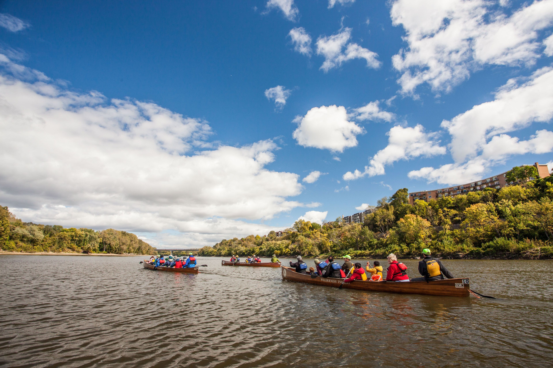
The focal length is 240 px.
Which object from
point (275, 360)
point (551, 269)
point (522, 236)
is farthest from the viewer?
point (522, 236)

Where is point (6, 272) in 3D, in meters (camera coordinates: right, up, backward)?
(-30.69, -10.14, -27.12)

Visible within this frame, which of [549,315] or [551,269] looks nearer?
[549,315]

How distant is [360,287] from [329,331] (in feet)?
32.6

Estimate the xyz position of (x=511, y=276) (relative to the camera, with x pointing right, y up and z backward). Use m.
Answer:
(21.06, -8.27, -21.38)

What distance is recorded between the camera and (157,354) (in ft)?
22.9

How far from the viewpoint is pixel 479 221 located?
53219mm

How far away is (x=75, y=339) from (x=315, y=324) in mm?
8649

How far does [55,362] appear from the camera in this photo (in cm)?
641

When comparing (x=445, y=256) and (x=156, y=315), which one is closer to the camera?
(x=156, y=315)

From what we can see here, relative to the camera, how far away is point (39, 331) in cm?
888

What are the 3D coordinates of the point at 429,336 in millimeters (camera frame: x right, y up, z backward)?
(5197, -5192, -8078)

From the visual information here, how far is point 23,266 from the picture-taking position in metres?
36.9

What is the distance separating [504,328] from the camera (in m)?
8.71

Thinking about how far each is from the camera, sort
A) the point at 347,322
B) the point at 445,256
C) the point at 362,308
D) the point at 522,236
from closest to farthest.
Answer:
1. the point at 347,322
2. the point at 362,308
3. the point at 522,236
4. the point at 445,256

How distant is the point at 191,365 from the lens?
6.28m

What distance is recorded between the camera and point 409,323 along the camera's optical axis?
9609 mm

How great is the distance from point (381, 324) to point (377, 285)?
766cm

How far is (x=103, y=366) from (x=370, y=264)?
52.5 m

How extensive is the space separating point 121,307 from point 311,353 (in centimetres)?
1099

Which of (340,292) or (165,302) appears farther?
(340,292)

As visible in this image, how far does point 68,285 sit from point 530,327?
29.1 metres

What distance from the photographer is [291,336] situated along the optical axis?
848cm
